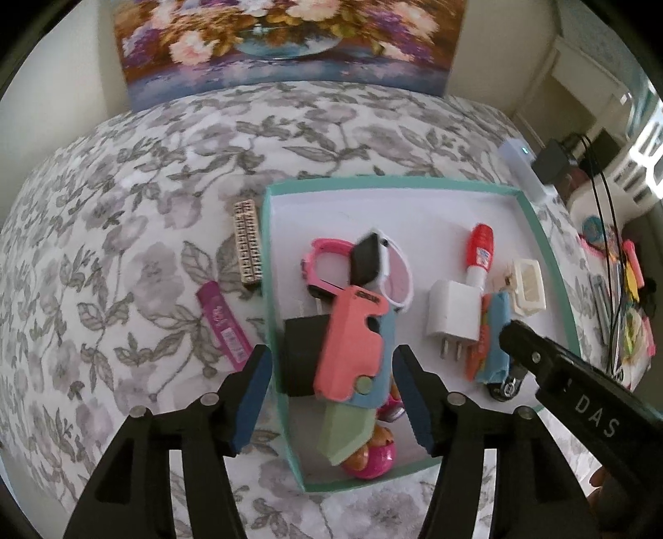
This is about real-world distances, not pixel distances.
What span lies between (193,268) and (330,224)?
12.7 centimetres

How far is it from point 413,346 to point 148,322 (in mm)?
224

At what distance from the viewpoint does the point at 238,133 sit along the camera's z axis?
0.263m

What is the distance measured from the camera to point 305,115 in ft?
0.927

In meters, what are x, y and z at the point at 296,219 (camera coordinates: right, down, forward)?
(-0.030, -0.058, 0.217)

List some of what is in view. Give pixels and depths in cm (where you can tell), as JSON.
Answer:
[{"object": "white charger", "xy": [451, 315], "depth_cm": 16.9}, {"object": "black block", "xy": [301, 357], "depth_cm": 15.3}, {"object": "magenta tube", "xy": [226, 327], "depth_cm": 17.5}, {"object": "red bottle", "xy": [481, 252], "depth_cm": 20.0}, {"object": "teal-rimmed white tray", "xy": [551, 257]}, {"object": "studded bar", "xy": [247, 245], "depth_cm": 19.5}]

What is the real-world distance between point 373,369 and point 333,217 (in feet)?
0.455

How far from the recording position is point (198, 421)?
0.062 meters

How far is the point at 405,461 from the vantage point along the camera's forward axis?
154mm

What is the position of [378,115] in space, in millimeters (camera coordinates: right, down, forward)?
(66, -234, 291)

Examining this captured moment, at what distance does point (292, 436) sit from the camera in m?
0.159

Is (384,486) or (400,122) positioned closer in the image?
(384,486)

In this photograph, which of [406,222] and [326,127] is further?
[326,127]

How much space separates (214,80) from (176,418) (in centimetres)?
48.0

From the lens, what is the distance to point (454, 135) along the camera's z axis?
0.978 ft

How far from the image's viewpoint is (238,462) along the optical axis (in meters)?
0.148

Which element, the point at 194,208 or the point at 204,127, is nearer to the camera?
the point at 194,208

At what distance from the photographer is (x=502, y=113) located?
14.66 inches
